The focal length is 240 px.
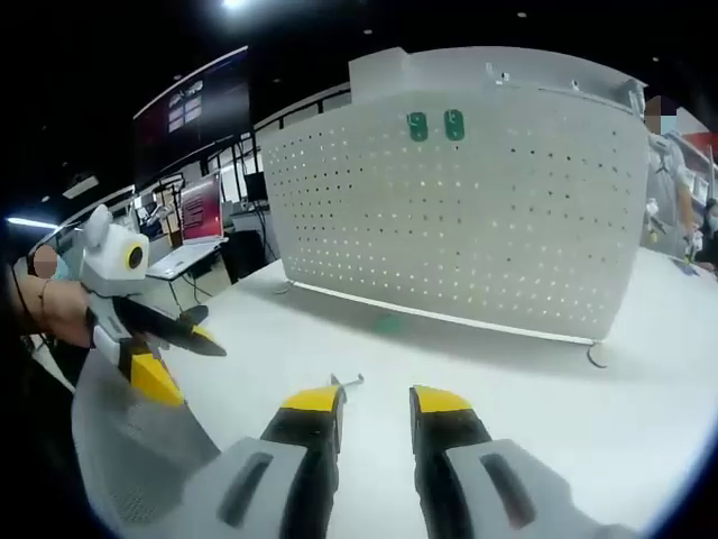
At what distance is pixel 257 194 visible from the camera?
2602 mm

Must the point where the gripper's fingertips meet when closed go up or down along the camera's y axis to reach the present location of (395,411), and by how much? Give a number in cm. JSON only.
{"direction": "down", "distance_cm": 10.7}

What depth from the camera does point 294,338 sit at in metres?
0.397

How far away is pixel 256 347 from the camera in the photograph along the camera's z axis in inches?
14.88

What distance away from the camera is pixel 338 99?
123.83 inches

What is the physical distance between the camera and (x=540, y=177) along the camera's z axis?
0.758 ft

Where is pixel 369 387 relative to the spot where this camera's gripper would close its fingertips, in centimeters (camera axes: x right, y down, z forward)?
(-1.7, 9.2, 16.2)

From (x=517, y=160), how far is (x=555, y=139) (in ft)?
0.216

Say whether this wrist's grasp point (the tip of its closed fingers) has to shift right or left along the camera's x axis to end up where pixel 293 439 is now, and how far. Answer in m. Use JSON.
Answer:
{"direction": "left", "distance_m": 0.036}

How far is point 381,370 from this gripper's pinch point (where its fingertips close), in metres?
0.206

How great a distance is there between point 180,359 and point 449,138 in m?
0.609

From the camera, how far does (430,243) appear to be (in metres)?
0.356

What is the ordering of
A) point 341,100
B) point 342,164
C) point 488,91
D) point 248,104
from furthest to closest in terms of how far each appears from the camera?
point 341,100
point 248,104
point 342,164
point 488,91

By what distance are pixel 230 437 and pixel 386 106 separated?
507 mm

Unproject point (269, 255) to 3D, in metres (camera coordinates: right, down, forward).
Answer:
(-1.221, -0.244, 2.603)

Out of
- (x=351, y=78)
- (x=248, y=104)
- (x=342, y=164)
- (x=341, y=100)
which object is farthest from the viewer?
(x=341, y=100)

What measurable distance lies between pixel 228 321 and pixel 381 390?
0.383 m

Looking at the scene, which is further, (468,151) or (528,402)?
(468,151)

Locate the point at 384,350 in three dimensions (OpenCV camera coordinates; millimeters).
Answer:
(16, 115, 353)

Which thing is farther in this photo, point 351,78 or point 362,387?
point 351,78

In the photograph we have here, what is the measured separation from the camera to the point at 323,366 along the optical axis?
13.06 inches

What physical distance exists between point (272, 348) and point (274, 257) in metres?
2.463

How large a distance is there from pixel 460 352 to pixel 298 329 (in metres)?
0.285

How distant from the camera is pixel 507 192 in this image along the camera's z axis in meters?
0.264

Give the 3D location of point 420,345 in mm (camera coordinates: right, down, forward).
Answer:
(72, 107, 354)

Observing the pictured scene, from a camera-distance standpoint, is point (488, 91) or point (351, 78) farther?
point (351, 78)

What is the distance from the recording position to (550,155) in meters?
0.210
